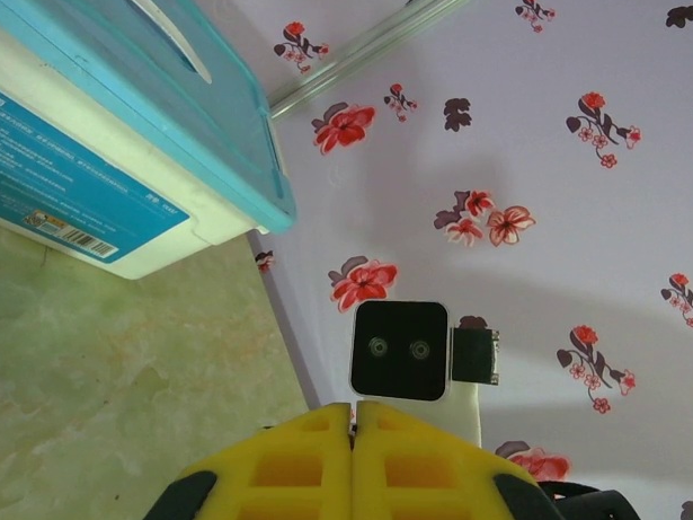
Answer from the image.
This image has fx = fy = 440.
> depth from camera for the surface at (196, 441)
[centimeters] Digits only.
42.5
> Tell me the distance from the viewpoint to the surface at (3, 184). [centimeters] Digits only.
30.7
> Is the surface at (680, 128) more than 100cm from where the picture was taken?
nope
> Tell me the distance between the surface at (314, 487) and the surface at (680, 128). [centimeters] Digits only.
75.0
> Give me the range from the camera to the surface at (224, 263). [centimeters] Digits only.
63.1
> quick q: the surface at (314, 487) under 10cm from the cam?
yep
